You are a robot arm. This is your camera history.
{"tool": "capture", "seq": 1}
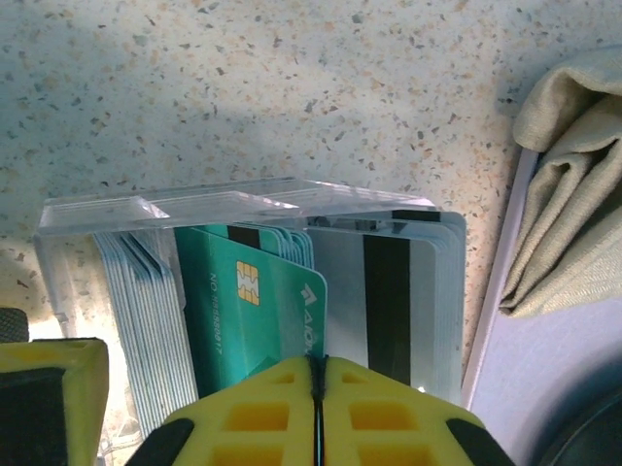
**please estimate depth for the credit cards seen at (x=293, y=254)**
approx. 0.095 m

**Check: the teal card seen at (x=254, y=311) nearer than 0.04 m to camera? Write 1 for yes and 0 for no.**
0

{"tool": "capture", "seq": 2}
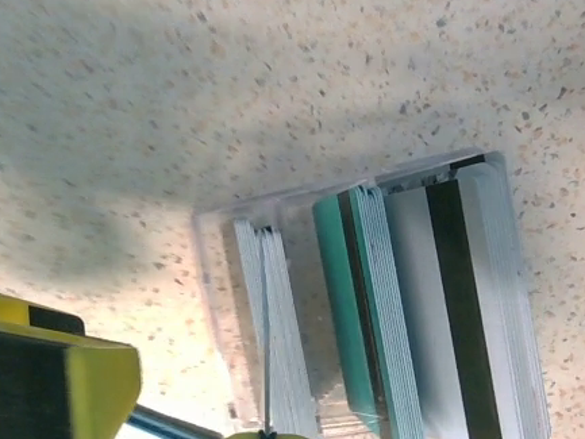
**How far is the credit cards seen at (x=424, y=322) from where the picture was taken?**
approx. 0.169 m

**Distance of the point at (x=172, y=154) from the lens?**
approx. 0.244 m

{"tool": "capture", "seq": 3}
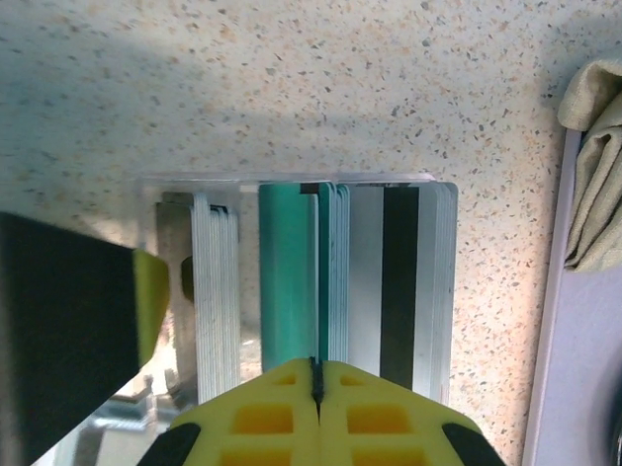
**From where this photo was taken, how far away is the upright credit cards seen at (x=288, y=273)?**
approx. 0.133 m

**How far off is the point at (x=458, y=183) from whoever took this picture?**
approx. 0.200 m

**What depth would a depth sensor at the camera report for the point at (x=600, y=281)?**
approx. 0.218 m

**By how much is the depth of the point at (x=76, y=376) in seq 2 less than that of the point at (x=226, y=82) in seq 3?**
0.055 m

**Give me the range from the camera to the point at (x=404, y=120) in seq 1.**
approx. 0.155 m

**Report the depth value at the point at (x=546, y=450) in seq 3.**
approx. 0.223 m

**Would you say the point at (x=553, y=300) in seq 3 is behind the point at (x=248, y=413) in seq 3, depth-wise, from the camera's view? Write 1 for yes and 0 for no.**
1

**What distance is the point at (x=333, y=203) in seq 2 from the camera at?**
approx. 0.182 m

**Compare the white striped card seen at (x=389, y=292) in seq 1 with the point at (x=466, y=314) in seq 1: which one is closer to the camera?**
the white striped card seen at (x=389, y=292) in seq 1

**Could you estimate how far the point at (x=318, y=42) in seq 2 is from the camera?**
approx. 0.234 m

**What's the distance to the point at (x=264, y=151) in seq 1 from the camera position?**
approx. 0.146 m

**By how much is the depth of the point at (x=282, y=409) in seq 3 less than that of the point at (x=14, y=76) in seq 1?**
0.053 m

